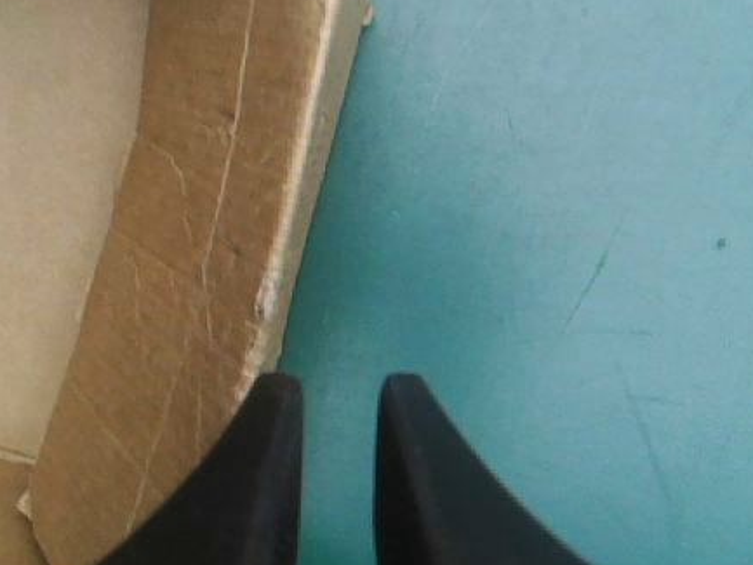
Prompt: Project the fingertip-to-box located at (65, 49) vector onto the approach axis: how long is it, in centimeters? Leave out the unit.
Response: 18.5

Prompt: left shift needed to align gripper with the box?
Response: yes

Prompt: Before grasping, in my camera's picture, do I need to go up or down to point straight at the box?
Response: up

